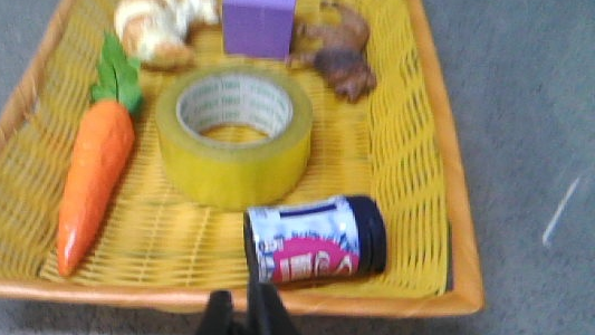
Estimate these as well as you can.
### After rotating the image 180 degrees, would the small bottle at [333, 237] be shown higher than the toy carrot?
Yes.

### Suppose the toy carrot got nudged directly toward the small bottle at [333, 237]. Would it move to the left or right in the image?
Right.

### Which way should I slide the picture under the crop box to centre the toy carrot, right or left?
Right.

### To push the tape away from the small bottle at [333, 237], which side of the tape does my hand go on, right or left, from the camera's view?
Right.

